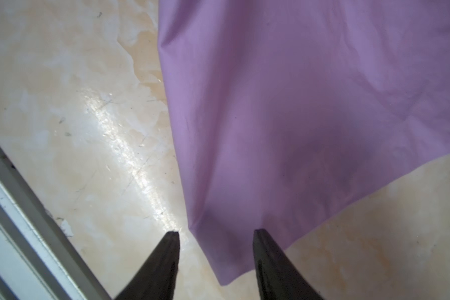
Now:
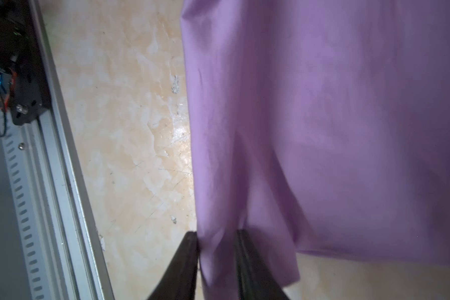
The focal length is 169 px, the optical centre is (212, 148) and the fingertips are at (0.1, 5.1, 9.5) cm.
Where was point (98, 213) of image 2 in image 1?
[46, 188]
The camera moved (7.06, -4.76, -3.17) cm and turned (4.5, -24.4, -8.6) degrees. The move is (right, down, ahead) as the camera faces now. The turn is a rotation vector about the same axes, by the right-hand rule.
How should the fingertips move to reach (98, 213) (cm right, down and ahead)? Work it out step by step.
Match in image 1: (46, 188)
Lens distortion: small
Corrected for the turn = (46, 188) rotated by (-4.5, 24.4, 8.6) degrees = (145, 176)
Shift in x = 145 − 98 = 47 px
Pixels from centre = 145 − 212 = -67 px
Depth = (focal length × move right − pixels from centre × move ahead) / shift = (169 × 7.06 − (-67) × (-3.17)) / 47 = (1193.14 − 212.39) / 47 = 980.75 / 47 = 20.9 cm
Right of the camera ≈ -14.2 cm
Down from the camera ≈ 7.4 cm
Offset = (right, down, depth) − fingertips = (-14.2, 7.4, 20.9) − (0.1, 5.1, 9.5) = (-14.3, 2.3, 11.4) cm
Between the fingers? no
